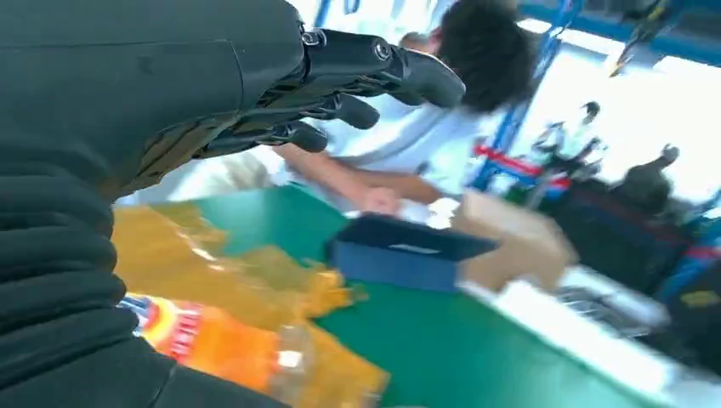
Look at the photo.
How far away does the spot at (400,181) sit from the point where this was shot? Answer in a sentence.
The spot at (400,181) lies at roughly 98.9 cm from the camera.
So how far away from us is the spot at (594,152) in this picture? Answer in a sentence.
Measured from the camera, the spot at (594,152) is 353.6 cm away.
